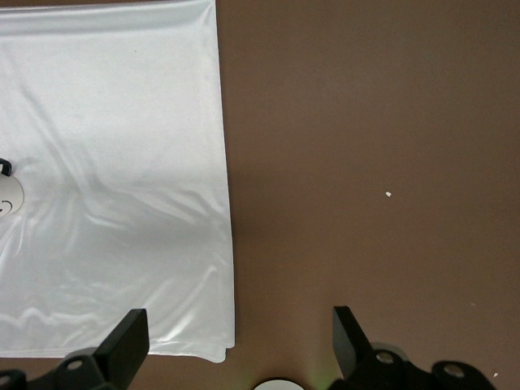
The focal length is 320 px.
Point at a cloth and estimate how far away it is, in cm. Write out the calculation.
Location: (112, 132)
Opposite edges: (19, 180), (226, 180)
Span in the image = 226 - 19 = 207 px
Physical span ≈ 41.1 cm
Distance = focal length * physical span / span in the image = 320 * 41.1 / 207 = 63.5 cm
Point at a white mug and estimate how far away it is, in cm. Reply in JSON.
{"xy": [11, 191], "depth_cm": 60.3}
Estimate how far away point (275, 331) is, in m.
0.676
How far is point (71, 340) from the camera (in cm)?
69.8
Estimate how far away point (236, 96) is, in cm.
56.7
